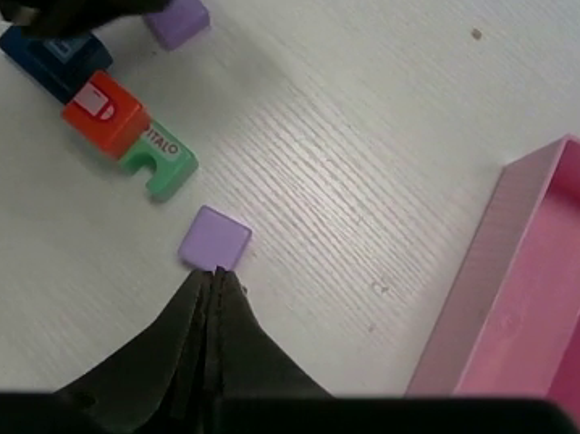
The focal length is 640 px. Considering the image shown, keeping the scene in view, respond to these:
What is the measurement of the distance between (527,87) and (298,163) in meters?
0.140

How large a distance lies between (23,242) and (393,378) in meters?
0.220

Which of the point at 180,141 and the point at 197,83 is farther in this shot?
the point at 197,83

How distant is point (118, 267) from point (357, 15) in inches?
7.89

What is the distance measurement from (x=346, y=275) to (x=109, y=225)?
13.6 cm

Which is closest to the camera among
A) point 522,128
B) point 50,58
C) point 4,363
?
point 50,58

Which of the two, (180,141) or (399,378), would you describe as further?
(399,378)

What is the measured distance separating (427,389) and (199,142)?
180mm

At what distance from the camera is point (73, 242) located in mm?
349

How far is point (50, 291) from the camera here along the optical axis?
0.346 metres

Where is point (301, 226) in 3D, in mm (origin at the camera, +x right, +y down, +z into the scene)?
(6, 5, 358)

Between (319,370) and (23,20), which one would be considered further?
(319,370)

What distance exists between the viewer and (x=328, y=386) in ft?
1.150

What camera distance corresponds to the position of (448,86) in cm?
37.1

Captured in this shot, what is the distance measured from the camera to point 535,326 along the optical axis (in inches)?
14.07

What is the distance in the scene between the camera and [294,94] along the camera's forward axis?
1.199ft

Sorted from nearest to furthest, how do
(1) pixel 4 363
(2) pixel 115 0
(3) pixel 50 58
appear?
(2) pixel 115 0 → (3) pixel 50 58 → (1) pixel 4 363

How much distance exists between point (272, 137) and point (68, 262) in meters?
0.135

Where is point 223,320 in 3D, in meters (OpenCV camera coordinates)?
(-0.012, 0.018, 0.111)

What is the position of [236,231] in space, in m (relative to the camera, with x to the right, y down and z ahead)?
(-0.028, 0.008, 0.326)

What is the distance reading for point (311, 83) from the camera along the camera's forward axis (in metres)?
0.367

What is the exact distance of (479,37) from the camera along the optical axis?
37.5 cm

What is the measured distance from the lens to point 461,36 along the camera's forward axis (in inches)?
14.75
